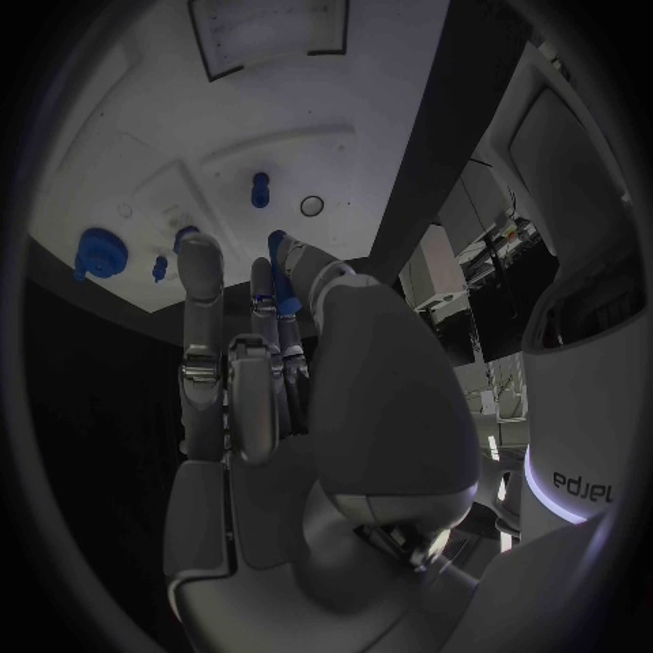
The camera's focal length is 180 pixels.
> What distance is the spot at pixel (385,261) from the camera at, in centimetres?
28.9 cm or so.
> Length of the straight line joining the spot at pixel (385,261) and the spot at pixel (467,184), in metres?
My estimate is 0.873 m.
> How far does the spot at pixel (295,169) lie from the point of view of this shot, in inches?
Approximately 4.7 in.
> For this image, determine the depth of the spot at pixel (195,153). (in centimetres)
The depth is 8.6 cm.
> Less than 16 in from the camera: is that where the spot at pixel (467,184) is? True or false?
False.
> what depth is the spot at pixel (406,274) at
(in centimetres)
Roughly 135.2 cm from the viewpoint.
